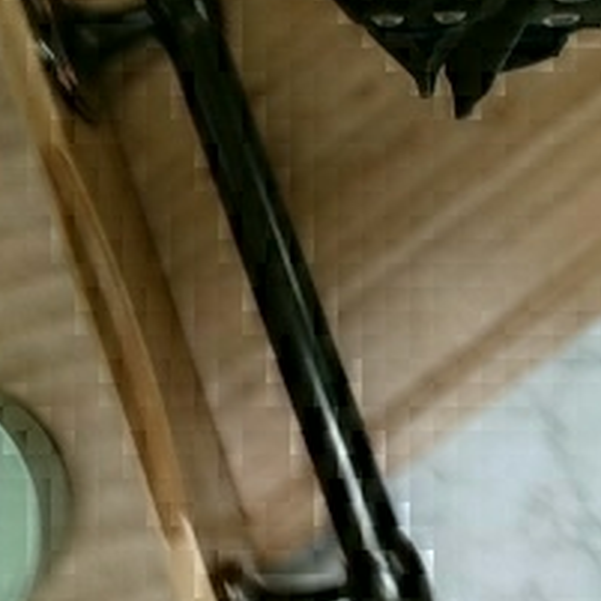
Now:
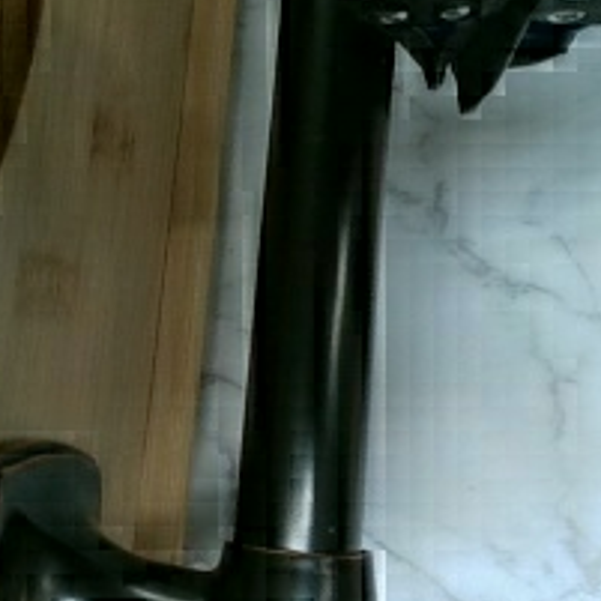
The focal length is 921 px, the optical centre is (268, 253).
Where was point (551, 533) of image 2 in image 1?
out of view
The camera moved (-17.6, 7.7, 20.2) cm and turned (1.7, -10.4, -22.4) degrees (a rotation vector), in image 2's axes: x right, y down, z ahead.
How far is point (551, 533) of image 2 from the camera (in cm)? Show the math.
In image 1: out of view, so can't triangulate
Estimated depth ≈ 21.4 cm
